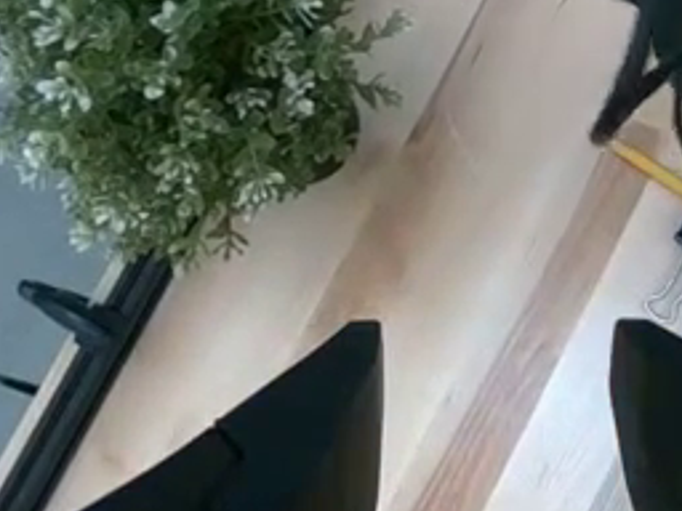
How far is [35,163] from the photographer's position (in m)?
0.342

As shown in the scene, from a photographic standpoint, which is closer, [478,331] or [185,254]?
[185,254]

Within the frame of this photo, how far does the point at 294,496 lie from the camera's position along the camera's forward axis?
6.5 cm

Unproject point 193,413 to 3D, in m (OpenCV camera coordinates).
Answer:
(-0.080, 0.087, 0.493)

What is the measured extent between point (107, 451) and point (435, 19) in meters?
0.311

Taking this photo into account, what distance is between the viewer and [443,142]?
1.551 feet

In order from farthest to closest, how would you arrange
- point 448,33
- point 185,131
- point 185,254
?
1. point 448,33
2. point 185,254
3. point 185,131

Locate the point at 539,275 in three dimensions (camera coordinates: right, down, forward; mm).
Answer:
(101, 10, 432)

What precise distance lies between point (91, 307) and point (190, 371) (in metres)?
0.066

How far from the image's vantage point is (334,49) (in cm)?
34.5

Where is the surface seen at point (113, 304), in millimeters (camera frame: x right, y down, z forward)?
(-129, 28, 512)

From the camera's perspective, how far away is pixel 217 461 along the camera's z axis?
71 millimetres

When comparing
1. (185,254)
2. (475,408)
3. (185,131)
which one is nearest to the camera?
(185,131)

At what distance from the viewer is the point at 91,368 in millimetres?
512

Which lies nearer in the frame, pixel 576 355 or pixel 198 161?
pixel 198 161

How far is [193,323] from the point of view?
50.8 centimetres

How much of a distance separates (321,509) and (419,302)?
385mm

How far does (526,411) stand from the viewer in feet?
1.372

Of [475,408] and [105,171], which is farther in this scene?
[475,408]

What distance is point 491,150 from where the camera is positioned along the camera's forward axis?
18.10 inches

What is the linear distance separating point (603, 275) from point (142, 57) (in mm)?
239

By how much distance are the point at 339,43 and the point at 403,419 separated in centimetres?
19.7

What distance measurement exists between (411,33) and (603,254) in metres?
0.176
